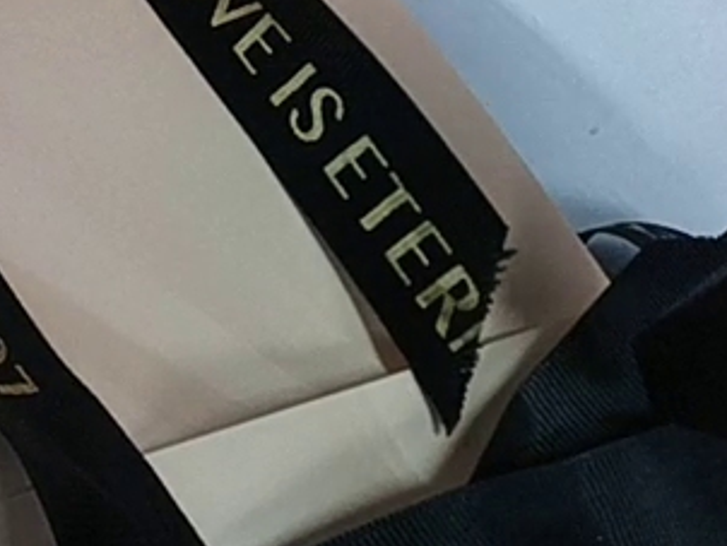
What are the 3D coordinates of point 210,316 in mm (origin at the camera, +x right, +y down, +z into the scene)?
(-23, 6, 123)

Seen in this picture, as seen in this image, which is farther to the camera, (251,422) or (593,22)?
(593,22)

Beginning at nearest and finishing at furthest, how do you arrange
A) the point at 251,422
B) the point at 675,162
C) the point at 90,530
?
the point at 90,530, the point at 251,422, the point at 675,162

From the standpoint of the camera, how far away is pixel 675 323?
0.117 m

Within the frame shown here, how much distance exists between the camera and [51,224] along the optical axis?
12.1 cm

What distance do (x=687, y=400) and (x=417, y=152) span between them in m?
0.058

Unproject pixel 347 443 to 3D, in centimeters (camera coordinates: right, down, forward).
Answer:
(-0.2, 2.5, 11.9)

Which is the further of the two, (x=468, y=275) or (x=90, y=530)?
(x=468, y=275)

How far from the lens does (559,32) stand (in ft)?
0.717

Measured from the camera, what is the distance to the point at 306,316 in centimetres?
12.7

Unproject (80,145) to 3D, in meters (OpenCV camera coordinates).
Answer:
(-0.046, -0.021, 0.126)

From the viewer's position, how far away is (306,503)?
0.369 ft

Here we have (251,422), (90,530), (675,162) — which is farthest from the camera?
(675,162)

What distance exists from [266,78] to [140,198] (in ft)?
0.093

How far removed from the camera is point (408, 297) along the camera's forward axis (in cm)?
12.7

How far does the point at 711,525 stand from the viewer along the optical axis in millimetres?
128

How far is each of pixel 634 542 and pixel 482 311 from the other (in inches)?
1.77

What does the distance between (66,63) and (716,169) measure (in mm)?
170

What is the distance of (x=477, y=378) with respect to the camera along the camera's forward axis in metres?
0.127

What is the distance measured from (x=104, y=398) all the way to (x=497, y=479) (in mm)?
59

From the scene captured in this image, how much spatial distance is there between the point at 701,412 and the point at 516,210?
0.159ft

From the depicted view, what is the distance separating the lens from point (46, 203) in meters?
0.122
